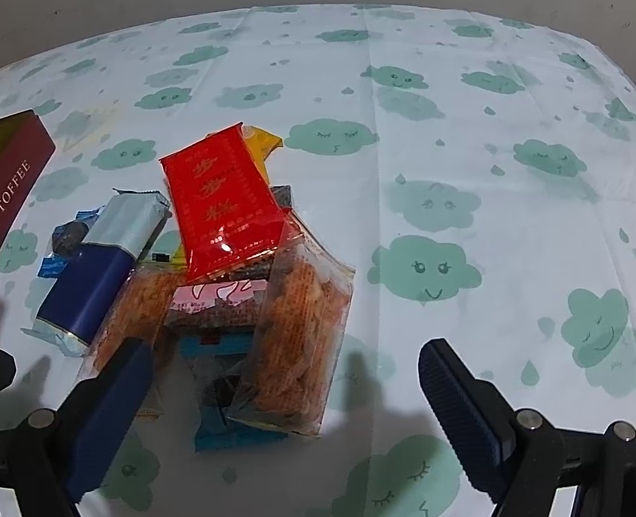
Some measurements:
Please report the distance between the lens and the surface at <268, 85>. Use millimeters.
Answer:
338 mm
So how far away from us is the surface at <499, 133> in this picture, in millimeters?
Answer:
281 mm
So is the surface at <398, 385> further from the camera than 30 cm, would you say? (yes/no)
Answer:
No
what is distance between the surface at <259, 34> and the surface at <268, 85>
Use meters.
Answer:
0.149 m
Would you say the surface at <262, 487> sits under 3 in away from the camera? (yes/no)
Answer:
No
